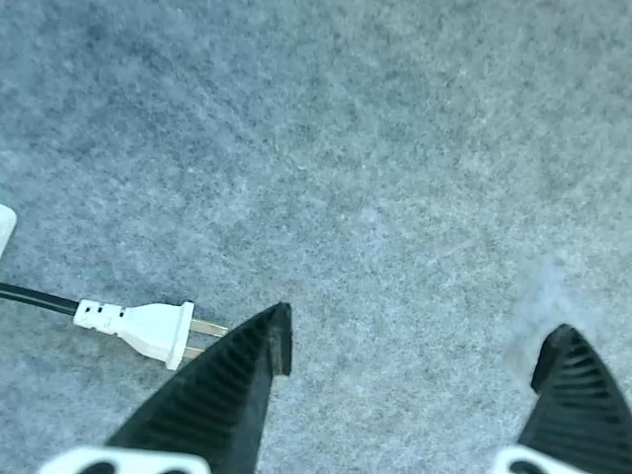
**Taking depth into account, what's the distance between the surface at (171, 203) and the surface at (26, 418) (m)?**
0.10 m.

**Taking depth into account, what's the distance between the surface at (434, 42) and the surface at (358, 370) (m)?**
0.13 m.

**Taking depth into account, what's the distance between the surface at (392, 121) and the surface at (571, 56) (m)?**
0.08 m.

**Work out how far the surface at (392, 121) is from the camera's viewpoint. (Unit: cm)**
17 cm.

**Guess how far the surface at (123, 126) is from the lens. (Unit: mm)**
156 mm.

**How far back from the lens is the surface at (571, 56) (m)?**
0.18 m.

